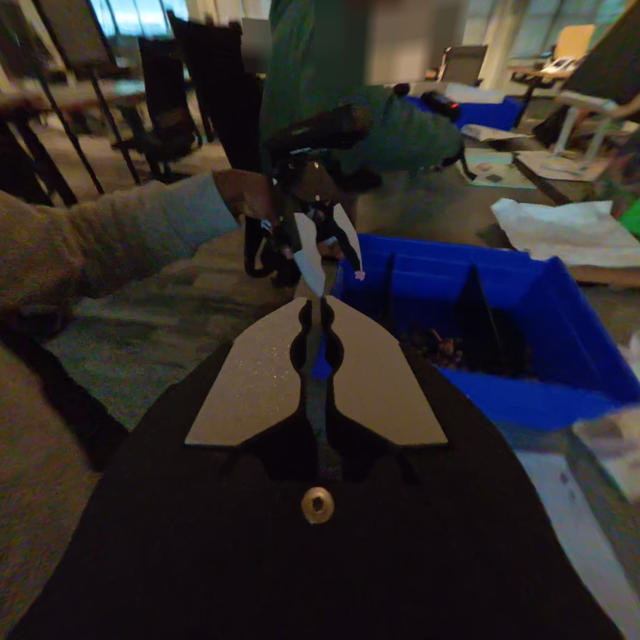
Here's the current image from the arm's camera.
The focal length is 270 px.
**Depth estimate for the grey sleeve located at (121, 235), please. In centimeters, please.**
approx. 32.6 cm

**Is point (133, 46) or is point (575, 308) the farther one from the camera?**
point (133, 46)

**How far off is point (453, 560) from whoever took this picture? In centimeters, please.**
approx. 4.3 cm

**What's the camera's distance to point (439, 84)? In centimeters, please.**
approx. 133.7 cm

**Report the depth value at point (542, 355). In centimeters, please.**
approx. 34.4 cm

